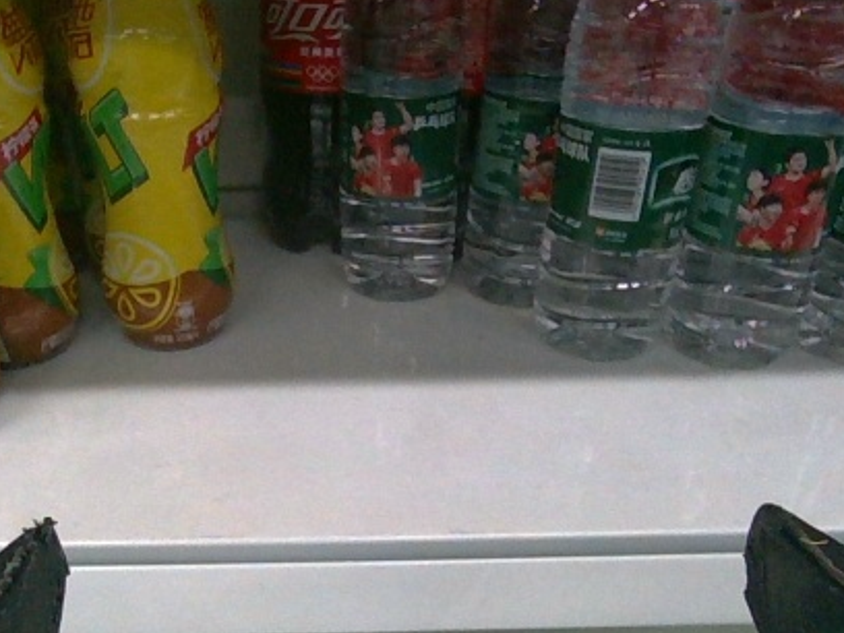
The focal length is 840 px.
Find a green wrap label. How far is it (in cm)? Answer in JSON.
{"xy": [621, 178], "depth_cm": 36.6}
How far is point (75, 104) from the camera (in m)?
0.380
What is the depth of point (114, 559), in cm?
30.7
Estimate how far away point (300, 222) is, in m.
0.520
